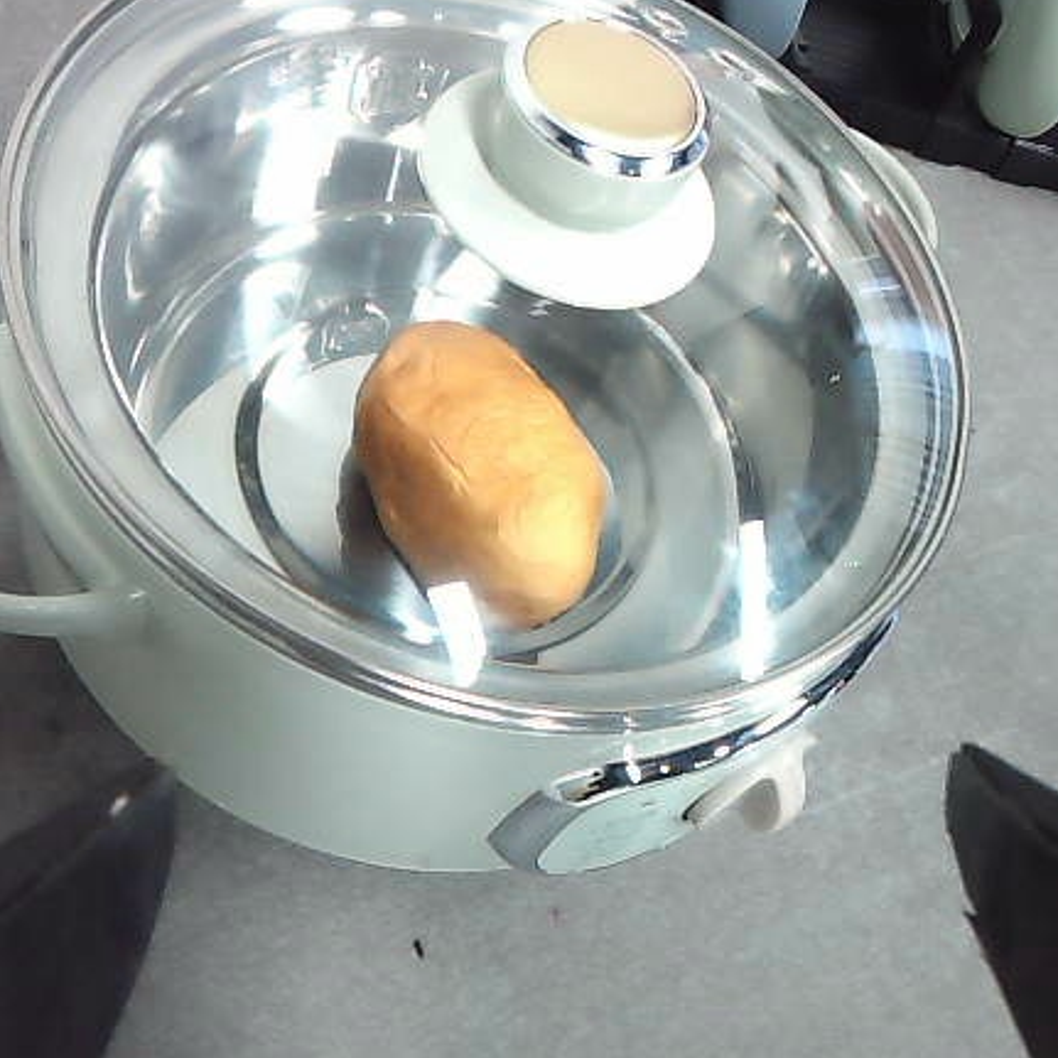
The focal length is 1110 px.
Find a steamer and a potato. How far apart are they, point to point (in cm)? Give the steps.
Steamer: pixel (339, 749), depth ≈ 24.0 cm
Potato: pixel (479, 470), depth ≈ 29.2 cm
Offset across the image ≈ 6.7 cm
Depth offset = 29.2 − 24.0 = 5.2 cm
Total distance = √(offset across the image² + depth offset²) = √(6.7² + 5.2²) = 8.5 cm
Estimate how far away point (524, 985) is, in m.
0.33
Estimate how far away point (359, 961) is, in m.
0.32
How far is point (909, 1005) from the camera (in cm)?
36.6
